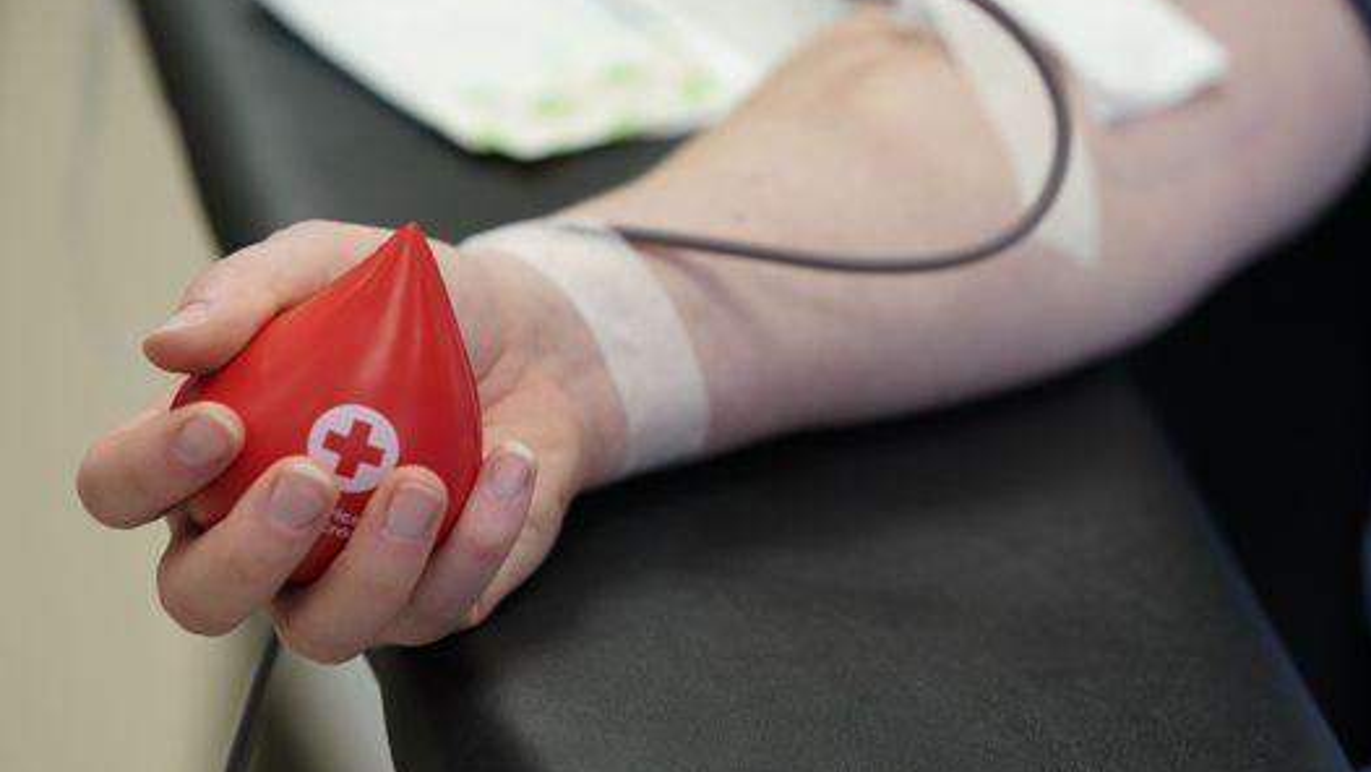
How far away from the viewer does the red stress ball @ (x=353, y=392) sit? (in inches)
about 23.0 in
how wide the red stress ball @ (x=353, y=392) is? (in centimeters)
about 7.0 cm
